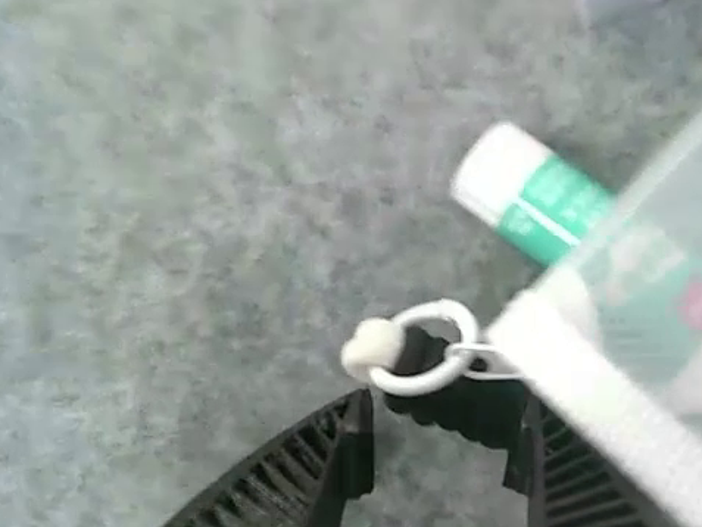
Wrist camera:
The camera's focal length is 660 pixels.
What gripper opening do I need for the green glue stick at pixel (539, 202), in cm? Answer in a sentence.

The green glue stick at pixel (539, 202) has a width of 2.2 cm.

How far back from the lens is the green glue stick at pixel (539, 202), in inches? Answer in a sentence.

The camera is separated from the green glue stick at pixel (539, 202) by 5.7 in.

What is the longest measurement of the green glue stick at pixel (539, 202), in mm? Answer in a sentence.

Based on the photo, the length of the green glue stick at pixel (539, 202) is estimated at 33 mm.

